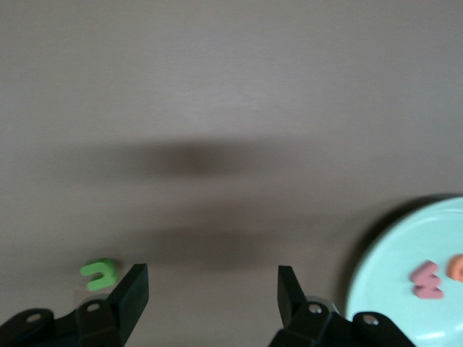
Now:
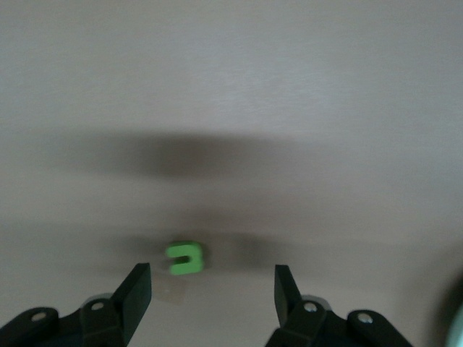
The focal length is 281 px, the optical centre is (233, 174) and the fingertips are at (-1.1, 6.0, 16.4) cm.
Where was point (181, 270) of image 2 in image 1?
[96, 286]
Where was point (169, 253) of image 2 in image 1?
[82, 272]
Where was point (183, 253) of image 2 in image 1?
[95, 270]
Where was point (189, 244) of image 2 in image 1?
[102, 262]
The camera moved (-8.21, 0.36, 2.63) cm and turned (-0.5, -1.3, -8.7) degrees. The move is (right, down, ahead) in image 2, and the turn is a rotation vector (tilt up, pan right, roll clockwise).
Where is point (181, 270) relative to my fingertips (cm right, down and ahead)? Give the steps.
Same point in image 1: (96, 286)
Lens distortion: small
With the camera's turn undone = (96, 286) rotated by (0.5, 1.3, 8.7) degrees = (89, 261)
Shift in x = 89 - 181 = -92 px
Pixels from centre = 89 - 233 = -144 px
Depth = (focal length × move right - pixels from centre × move ahead) / shift = (281 × (-8.21) - (-144) × 2.63) / (-92) = (-2307.01 - (-378.72)) / (-92) = -1928.29 / (-92) = 21.0 cm
Right of the camera = (x - centre x) × depth / focal length = (181 - 233) × 21.0 / 281 = -3.9 cm
Down from the camera = (y - centre y) × depth / focal length = (270 - 174) × 21.0 / 281 = 7.2 cm
From the fingertips = (right, down, depth) - fingertips = (-3.9, 7.2, 21.0) - (-1.1, 6.0, 16.4) = (-2.8, 1.2, 4.6) cm
If I closed now, would that point be between the fingertips? no
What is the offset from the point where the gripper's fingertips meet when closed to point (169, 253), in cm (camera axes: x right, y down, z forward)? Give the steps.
Same point in image 1: (82, 272)
Lens distortion: small
With the camera's turn undone = (82, 272) rotated by (0.5, 1.3, 8.7) degrees = (78, 245)
Shift in x = 78 - 169 = -91 px
Pixels from centre = 78 - 233 = -155 px
Depth = (focal length × move right - pixels from centre × move ahead) / shift = (281 × (-8.21) - (-155) × 2.63) / (-91) = (-2307.01 - (-407.65)) / (-91) = -1899.36 / (-91) = 20.9 cm
Right of the camera = (x - centre x) × depth / focal length = (169 - 233) × 20.9 / 281 = -4.8 cm
Down from the camera = (y - centre y) × depth / focal length = (253 - 174) × 20.9 / 281 = 5.9 cm
From the fingertips = (right, down, depth) - fingertips = (-4.8, 5.9, 20.9) - (-1.1, 6.0, 16.4) = (-3.7, -0.1, 4.5) cm
If I closed now, would that point be between the fingertips? no
